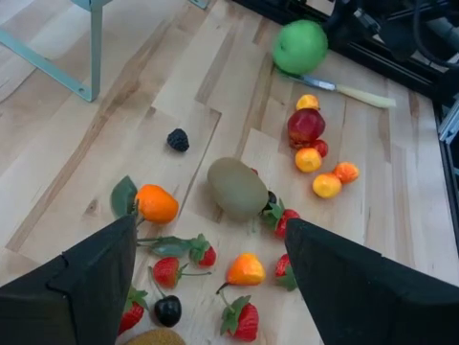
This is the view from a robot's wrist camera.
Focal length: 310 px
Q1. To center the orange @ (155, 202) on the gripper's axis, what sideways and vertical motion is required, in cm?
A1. left by 3.7, down by 6.6

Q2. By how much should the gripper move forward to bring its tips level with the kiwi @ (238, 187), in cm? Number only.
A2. 19.9

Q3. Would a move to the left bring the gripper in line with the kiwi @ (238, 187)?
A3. no

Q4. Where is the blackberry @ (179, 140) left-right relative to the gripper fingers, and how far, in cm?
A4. left by 1.7

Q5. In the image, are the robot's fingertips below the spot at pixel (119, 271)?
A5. no

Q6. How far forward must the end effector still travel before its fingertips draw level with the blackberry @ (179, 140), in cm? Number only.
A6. 25.3

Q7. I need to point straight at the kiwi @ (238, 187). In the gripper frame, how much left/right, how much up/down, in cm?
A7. right by 4.5, down by 6.5

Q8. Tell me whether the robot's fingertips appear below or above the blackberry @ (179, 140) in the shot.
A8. below

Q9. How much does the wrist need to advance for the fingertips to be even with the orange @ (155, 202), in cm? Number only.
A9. 16.4

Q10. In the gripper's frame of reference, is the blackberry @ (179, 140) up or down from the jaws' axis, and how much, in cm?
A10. down by 2.9

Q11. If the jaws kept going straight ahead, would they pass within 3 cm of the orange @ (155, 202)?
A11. no

